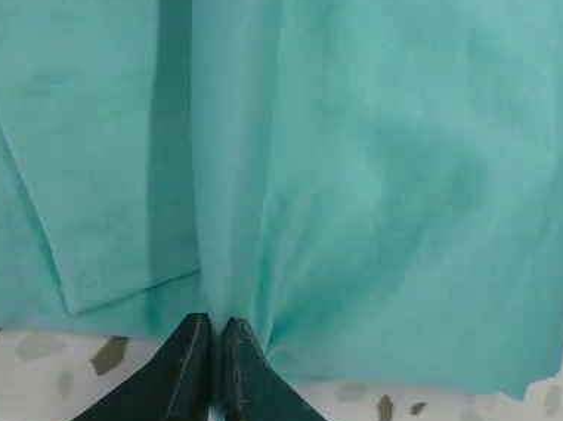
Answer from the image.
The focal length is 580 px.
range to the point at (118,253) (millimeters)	175
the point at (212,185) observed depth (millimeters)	161
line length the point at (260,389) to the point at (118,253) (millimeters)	95
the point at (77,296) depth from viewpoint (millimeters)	170
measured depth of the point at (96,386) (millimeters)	174
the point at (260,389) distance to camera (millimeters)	94
